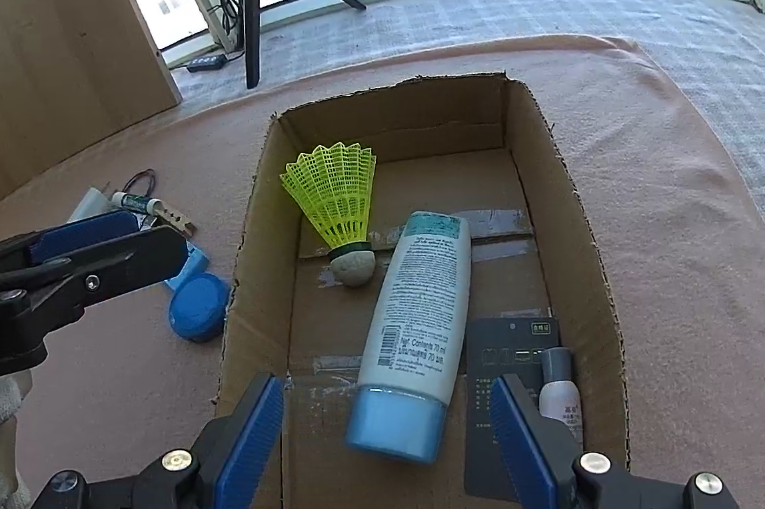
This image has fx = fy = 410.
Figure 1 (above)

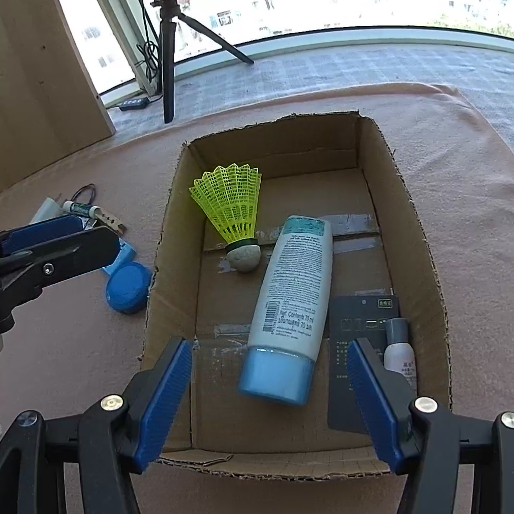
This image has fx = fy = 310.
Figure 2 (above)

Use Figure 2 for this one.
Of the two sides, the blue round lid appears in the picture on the left.
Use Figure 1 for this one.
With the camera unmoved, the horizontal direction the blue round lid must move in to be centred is right.
